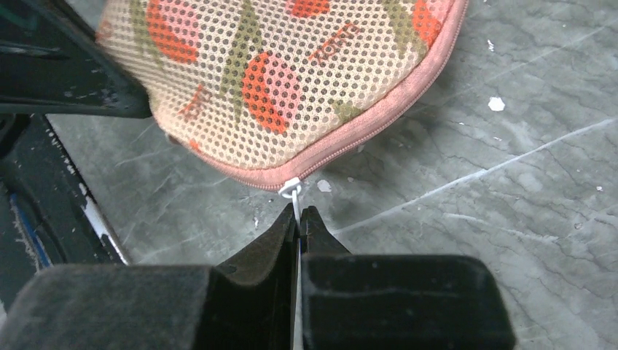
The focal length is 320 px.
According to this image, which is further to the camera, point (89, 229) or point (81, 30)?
point (89, 229)

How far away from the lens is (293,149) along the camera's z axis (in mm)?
116

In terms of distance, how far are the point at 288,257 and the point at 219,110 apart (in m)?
0.068

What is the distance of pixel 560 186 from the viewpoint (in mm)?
139

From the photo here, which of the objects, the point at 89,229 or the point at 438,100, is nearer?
the point at 438,100

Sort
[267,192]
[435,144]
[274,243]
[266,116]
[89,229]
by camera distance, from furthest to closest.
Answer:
[89,229] > [267,192] > [435,144] > [266,116] > [274,243]

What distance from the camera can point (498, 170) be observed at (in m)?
0.147

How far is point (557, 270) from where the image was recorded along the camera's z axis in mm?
136

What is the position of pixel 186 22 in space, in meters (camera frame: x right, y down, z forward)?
(-0.049, -0.058, 0.121)

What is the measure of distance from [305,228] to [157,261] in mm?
146

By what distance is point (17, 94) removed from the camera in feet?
0.417

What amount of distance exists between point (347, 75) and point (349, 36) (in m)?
0.016

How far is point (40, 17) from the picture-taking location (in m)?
0.120

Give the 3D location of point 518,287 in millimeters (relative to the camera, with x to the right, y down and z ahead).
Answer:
(91, 51, 140)

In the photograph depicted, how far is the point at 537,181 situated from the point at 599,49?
65 millimetres

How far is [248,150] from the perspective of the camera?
0.398 ft

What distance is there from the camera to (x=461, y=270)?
0.109 feet

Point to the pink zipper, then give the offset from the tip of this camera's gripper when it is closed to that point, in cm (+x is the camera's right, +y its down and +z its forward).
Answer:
(379, 124), offset (2.9, -3.7, -3.4)
